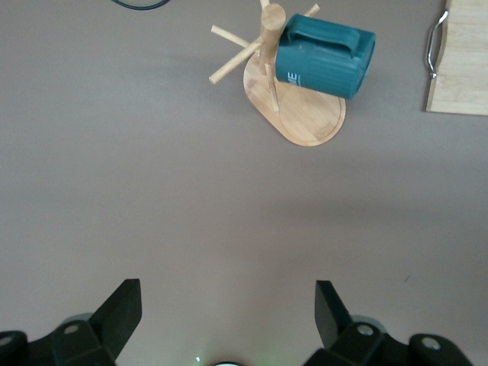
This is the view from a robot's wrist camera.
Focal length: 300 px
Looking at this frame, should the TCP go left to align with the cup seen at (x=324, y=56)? No
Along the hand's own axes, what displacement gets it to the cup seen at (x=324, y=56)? Right: 9.5 cm, then up: 18.9 cm, then forward: 17.2 cm
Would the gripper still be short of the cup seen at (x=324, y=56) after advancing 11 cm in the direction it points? Yes
